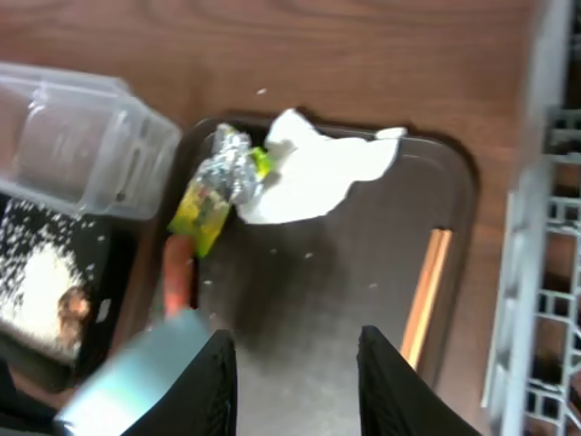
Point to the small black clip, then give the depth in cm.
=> I can't spot any small black clip.
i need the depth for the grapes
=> I can't spot any grapes.
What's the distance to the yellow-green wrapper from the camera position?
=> 39.9 cm.
